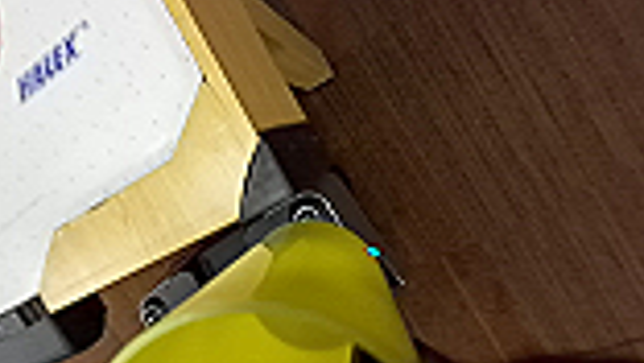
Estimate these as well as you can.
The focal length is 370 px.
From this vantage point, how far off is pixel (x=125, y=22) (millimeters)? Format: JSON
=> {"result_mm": 274}
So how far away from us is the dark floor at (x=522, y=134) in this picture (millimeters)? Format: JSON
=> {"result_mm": 921}
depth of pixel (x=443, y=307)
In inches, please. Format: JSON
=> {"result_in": 42.8}
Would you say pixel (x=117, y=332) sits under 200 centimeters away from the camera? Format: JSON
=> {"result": true}
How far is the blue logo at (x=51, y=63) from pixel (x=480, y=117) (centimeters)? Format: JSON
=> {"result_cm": 88.6}
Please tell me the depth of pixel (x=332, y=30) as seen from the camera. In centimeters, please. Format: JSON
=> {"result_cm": 97.3}
